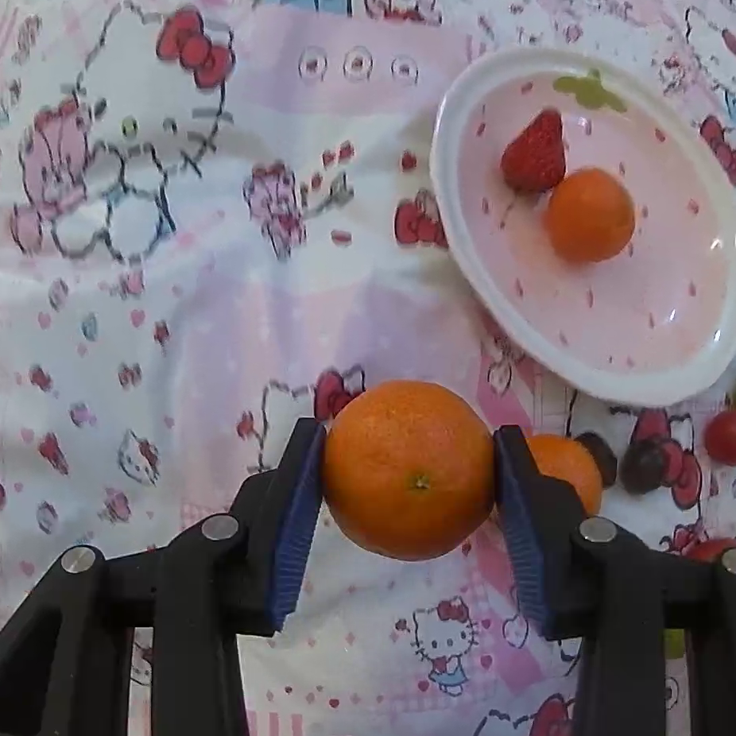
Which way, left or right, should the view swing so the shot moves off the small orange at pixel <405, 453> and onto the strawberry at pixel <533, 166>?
right
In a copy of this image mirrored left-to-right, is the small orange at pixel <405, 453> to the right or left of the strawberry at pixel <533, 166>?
right
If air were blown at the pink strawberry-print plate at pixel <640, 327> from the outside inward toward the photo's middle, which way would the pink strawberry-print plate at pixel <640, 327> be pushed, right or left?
left
